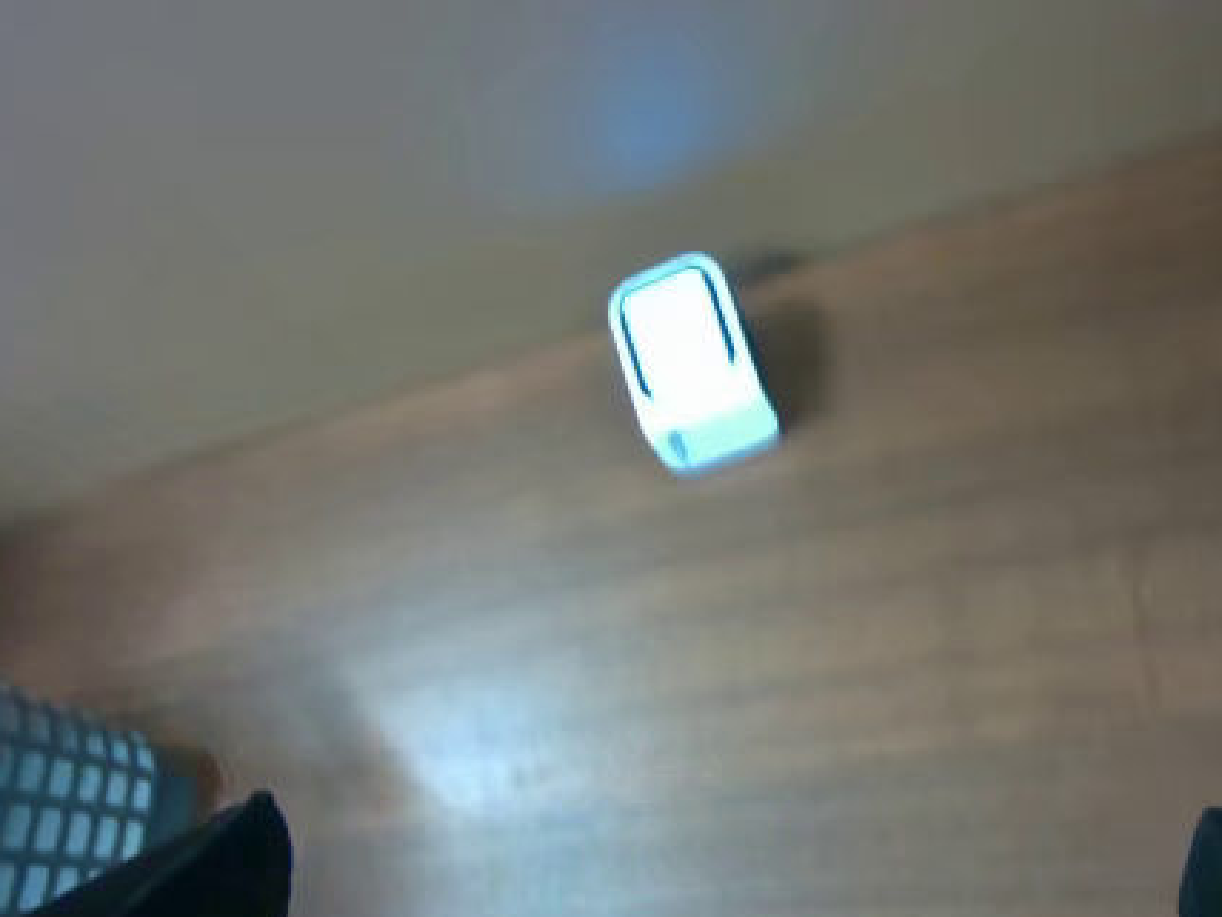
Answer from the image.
If you measured the white rounded scanner box near (678, 332) with a tape, what would you get along its longest side?
A) 3.2 centimeters
B) 14.8 centimeters
C) 6.9 centimeters
D) 32.0 centimeters
Answer: B
Does the white rounded scanner box near (678, 332) fit in 5.9 centimeters of space side to side?
A) No
B) Yes
Answer: A
Tell me how far into the scene the white rounded scanner box near (678, 332) sits, measured from the camera.
A) 279.9 centimeters
B) 134.8 centimeters
C) 581.3 centimeters
D) 64.9 centimeters
Answer: D
